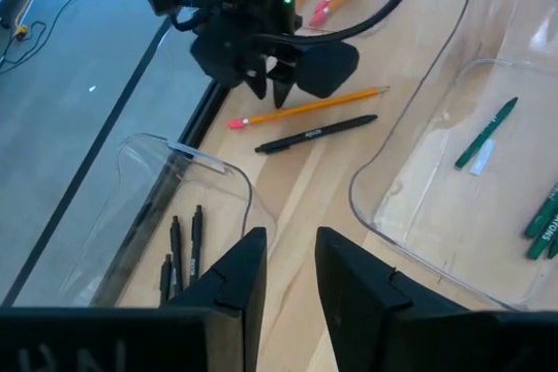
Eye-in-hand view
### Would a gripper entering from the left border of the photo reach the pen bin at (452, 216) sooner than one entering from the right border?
no

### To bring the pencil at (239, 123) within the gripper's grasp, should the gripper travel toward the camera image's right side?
no

